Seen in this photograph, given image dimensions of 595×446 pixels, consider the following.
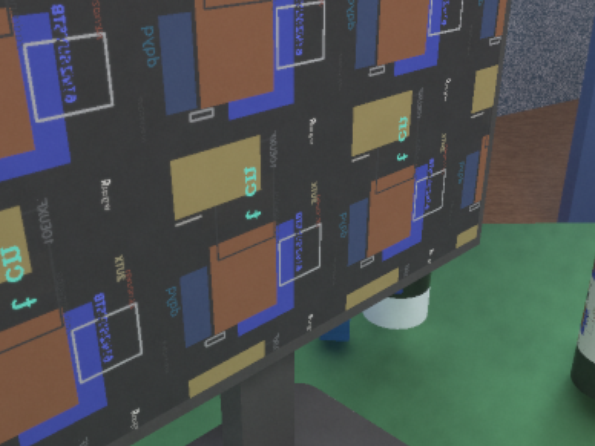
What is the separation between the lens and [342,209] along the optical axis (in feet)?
1.768

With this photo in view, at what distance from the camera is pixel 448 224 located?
2.152ft

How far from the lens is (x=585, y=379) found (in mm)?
700

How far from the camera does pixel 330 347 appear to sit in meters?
0.779

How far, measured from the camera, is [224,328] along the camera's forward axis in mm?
490

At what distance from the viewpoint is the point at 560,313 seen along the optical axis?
83.7cm

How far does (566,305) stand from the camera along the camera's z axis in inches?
33.56

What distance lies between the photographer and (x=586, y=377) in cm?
69.8
